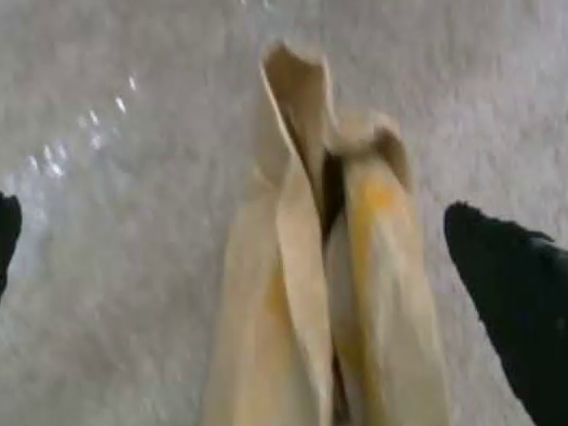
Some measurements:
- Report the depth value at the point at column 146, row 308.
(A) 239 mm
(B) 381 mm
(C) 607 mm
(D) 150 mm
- A
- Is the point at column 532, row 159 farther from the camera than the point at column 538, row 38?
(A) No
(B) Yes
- A
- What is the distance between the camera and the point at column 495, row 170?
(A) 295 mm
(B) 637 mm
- A
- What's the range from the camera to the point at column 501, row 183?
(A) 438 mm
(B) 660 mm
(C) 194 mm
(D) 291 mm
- D
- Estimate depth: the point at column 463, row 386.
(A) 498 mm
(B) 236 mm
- B
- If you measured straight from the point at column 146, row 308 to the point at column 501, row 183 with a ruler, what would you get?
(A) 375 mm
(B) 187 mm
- B
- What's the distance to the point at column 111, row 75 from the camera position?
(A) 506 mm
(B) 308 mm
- B
